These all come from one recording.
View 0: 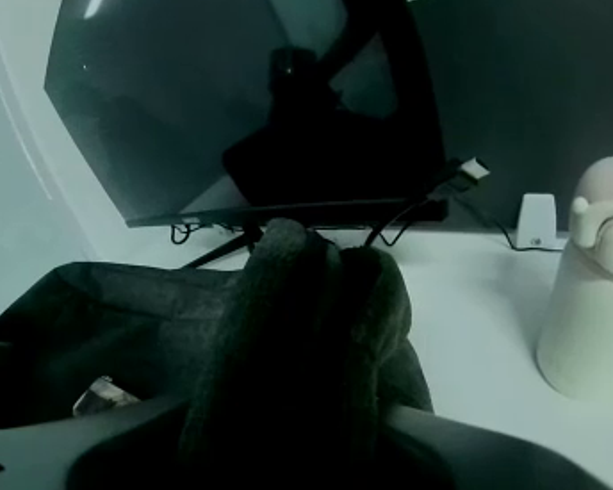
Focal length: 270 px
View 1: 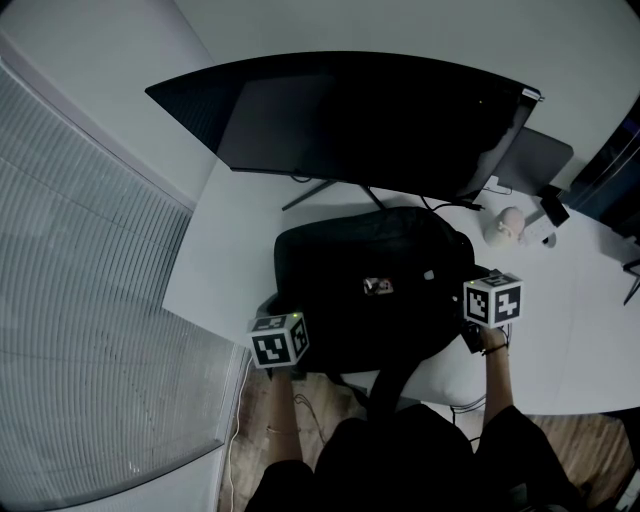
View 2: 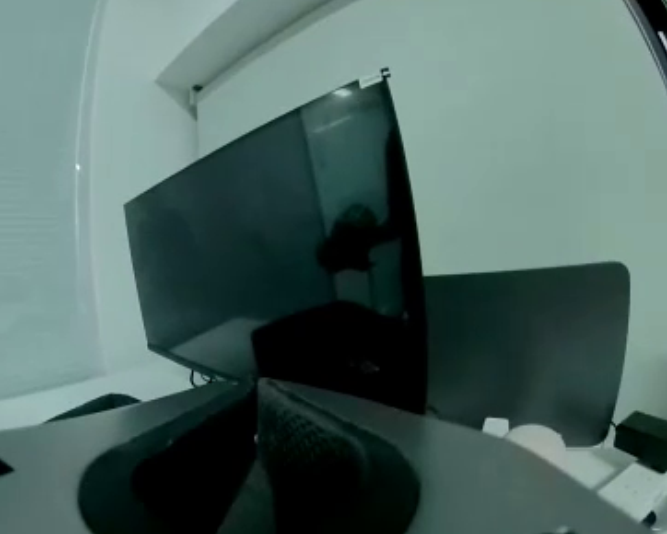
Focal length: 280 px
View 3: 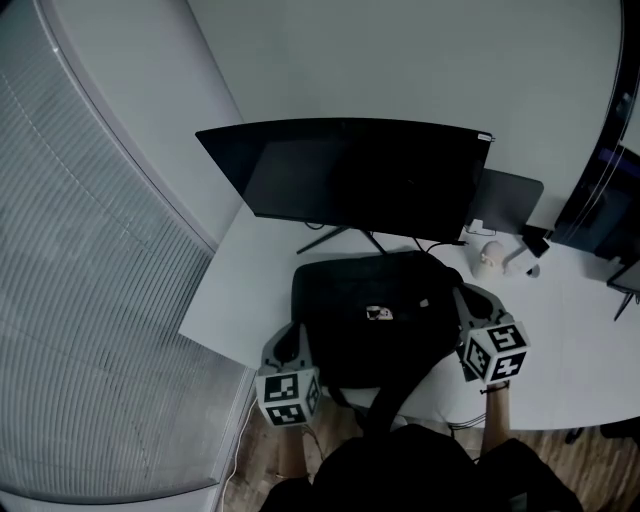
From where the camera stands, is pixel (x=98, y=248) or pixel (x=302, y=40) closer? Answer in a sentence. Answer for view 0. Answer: The nearer to the camera, of pixel (x=98, y=248) and pixel (x=302, y=40), is pixel (x=302, y=40).
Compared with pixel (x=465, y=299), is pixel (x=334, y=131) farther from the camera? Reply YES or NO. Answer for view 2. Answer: NO
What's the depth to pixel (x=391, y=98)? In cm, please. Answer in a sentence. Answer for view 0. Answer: The distance between the lens and pixel (x=391, y=98) is 14.5 cm.
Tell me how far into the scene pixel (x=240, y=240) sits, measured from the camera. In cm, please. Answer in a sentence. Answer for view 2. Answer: Looking through the camera, pixel (x=240, y=240) is about 34.4 cm away.
